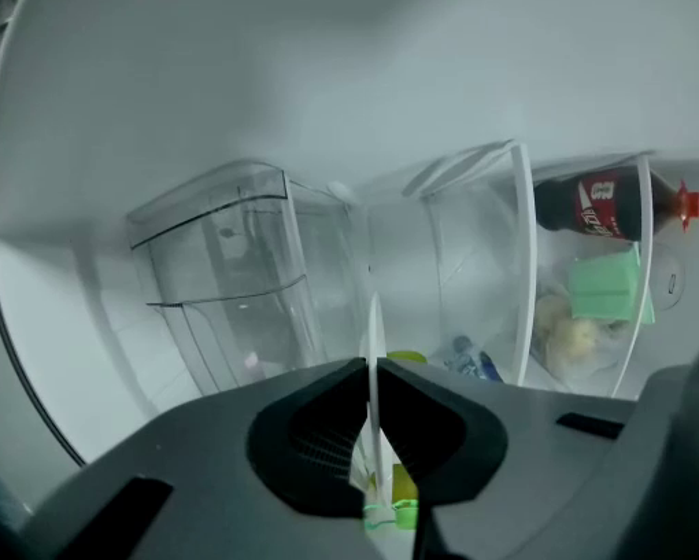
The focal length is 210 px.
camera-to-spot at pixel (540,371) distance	317 mm
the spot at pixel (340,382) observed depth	86 mm
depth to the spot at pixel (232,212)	108 mm
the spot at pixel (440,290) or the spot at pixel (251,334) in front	The spot at pixel (251,334)
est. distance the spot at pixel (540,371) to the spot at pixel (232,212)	561 mm
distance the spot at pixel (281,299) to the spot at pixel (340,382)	63 mm
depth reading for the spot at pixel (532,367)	337 mm
